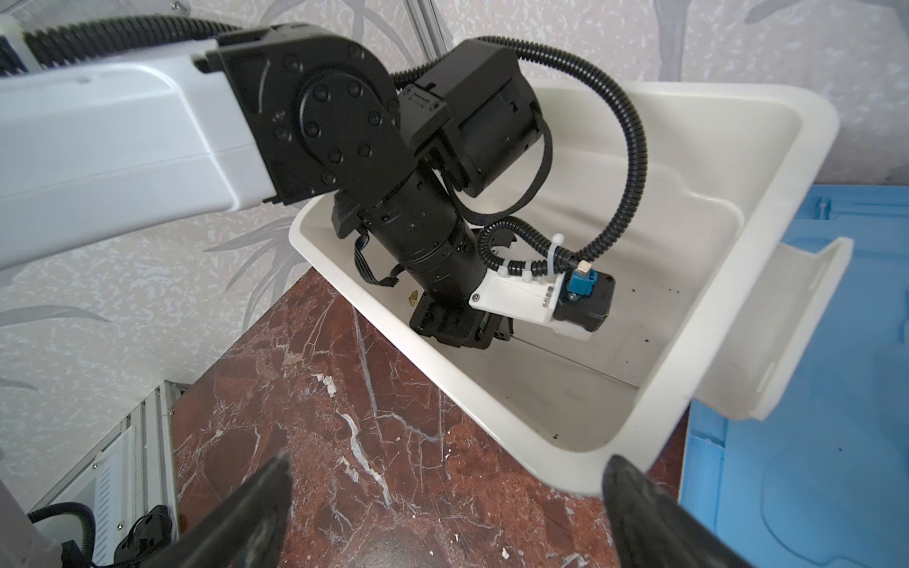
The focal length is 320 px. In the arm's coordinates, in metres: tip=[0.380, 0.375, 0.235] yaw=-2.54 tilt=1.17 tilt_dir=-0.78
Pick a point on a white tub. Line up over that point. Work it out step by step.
White tub: pixel (573, 403)
Where the gripper would land: (547, 520)
Error right in the picture ≈ 0.040 m
Error up in the picture ≈ 0.082 m
Picture right, in the arm's axes = (cos(yaw), sin(yaw)) = (cos(-2.54), sin(-2.54)) = (-0.824, -0.566)
Picture up, in the arm's axes = (-sin(yaw), cos(yaw)) = (0.566, -0.824)
Move = error right · picture right + error up · picture up = 0.040 · (-0.824, -0.566) + 0.082 · (0.566, -0.824) = (0.013, -0.090) m
Target = tip + move = (0.380, 0.375) + (0.013, -0.090) = (0.393, 0.285) m
Length of the move = √(0.013² + (-0.090)²) = 0.091 m
Lined up before moving (within 0.02 m)? 0.091 ≥ 0.02, so no
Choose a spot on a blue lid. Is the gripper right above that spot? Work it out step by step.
Blue lid: pixel (797, 483)
Where the gripper would land: (547, 520)
Error right in the picture ≈ 0.166 m
Error up in the picture ≈ 0.014 m
Picture right, in the arm's axes = (cos(yaw), sin(yaw)) = (cos(-2.54), sin(-2.54)) = (-0.824, -0.566)
Picture up, in the arm's axes = (-sin(yaw), cos(yaw)) = (0.566, -0.824)
Move = error right · picture right + error up · picture up = 0.166 · (-0.824, -0.566) + 0.014 · (0.566, -0.824) = (-0.129, -0.105) m
Target = tip + move = (0.380, 0.375) + (-0.129, -0.105) = (0.251, 0.270) m
Length of the move = √((-0.129)² + (-0.105)²) = 0.166 m
Lined up (within 0.02 m)? 0.166 ≥ 0.02, so no
